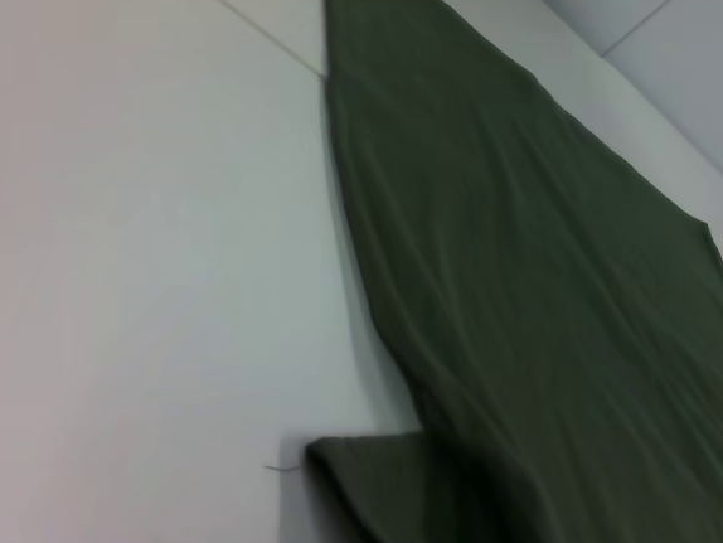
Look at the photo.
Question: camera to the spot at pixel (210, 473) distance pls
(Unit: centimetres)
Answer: 19.7

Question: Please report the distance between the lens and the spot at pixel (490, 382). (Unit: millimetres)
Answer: 320

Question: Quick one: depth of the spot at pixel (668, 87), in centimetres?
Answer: 106.9

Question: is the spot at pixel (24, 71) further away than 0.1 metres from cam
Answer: yes

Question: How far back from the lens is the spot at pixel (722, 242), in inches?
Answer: 33.8

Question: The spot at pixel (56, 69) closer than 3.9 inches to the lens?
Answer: no

